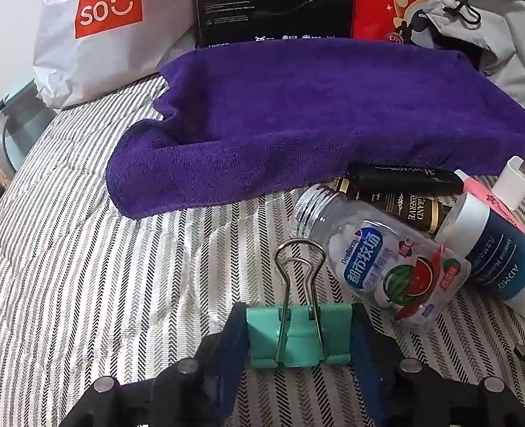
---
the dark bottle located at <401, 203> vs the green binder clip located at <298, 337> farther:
the dark bottle
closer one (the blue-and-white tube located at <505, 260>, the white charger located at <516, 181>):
the blue-and-white tube
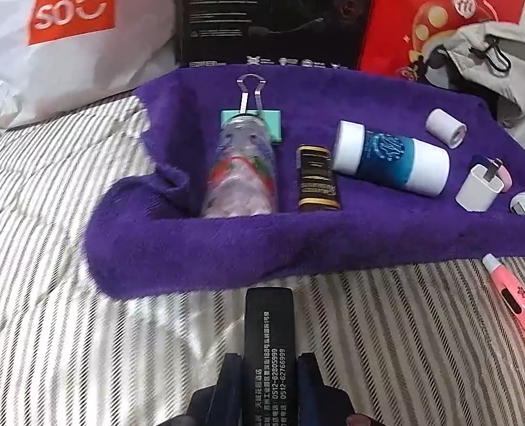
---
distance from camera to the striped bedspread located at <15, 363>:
108 mm
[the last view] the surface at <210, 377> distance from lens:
114 mm
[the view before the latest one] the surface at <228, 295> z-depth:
130 mm
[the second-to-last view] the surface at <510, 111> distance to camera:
198 mm
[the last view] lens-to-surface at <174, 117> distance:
200 mm
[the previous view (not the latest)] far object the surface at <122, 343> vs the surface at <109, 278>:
the surface at <109, 278>
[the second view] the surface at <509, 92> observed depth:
253 mm
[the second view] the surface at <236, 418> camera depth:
80 mm
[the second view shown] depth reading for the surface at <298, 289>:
148 mm
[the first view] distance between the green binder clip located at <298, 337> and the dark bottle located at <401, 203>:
95 mm
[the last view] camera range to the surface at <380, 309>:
142 mm
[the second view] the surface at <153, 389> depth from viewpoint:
109 mm
